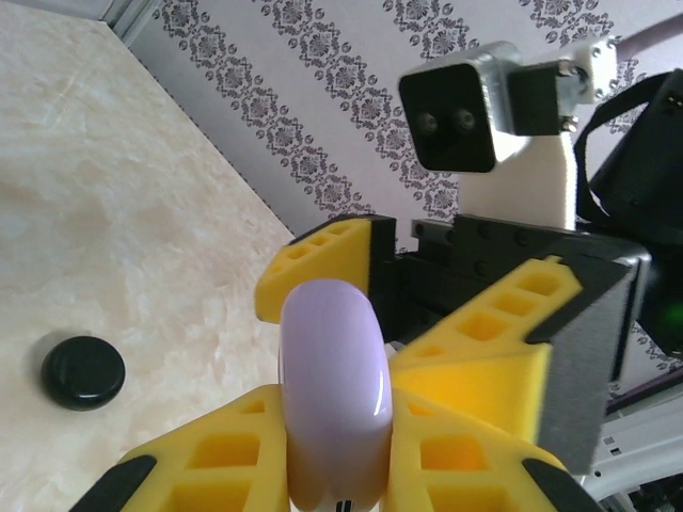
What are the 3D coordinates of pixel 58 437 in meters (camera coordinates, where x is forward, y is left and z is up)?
(0.246, 0.164, -0.106)

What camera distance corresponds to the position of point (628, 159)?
17.8 centimetres

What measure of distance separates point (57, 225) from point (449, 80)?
1.066 ft

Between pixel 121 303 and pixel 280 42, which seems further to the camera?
pixel 280 42

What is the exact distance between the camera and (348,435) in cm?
6.8

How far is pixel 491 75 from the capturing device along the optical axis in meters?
0.14

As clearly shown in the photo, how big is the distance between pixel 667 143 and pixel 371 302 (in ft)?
0.45

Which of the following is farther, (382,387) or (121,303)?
(121,303)

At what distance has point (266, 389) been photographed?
0.09 meters

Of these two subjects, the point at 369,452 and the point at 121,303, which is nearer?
the point at 369,452

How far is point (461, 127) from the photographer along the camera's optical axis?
0.498 ft

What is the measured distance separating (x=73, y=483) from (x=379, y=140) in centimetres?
55.9

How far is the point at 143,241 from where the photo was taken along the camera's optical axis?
397mm

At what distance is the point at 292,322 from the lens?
8.0 centimetres

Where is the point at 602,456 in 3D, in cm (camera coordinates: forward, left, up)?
(39.0, -25.2, -18.5)

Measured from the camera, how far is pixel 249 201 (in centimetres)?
61.0

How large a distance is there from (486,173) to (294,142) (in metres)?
0.55
